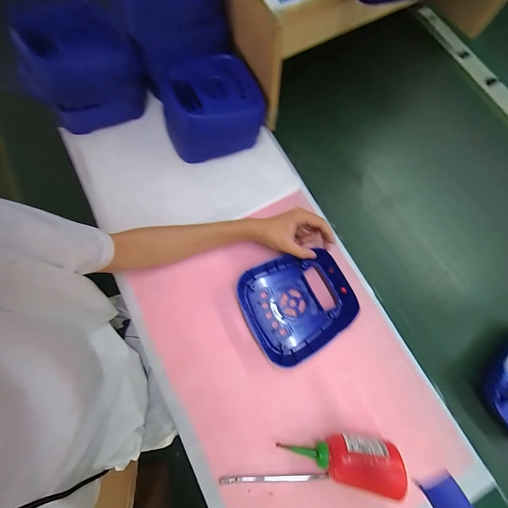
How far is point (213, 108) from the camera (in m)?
0.407
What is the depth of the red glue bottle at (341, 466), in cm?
34.4
